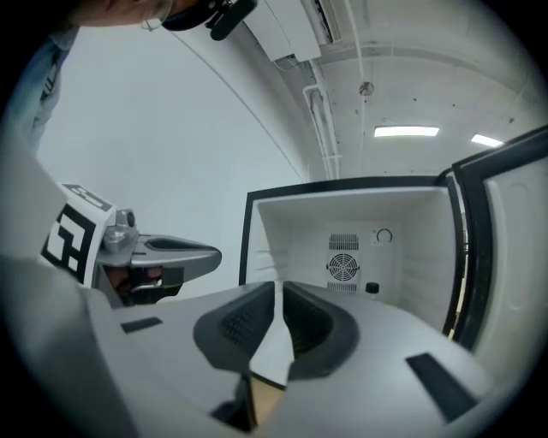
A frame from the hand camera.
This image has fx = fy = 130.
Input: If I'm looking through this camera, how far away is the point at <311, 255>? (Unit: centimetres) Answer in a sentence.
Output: From where the picture was taken, the point at <311, 255> is about 37.6 centimetres away.
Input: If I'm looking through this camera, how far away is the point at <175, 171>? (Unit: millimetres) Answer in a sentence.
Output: Relative to the camera, the point at <175, 171> sits at a depth of 355 millimetres.
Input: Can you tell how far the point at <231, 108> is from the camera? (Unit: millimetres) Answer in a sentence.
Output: In camera coordinates, the point at <231, 108> has a depth of 521 millimetres.
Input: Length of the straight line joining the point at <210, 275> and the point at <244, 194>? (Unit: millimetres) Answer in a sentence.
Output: A straight line from the point at <210, 275> to the point at <244, 194> would be 405 millimetres long.
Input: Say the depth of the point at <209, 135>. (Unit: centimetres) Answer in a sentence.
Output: From the lens, the point at <209, 135> is about 44.6 centimetres away.
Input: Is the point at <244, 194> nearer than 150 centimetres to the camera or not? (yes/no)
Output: yes
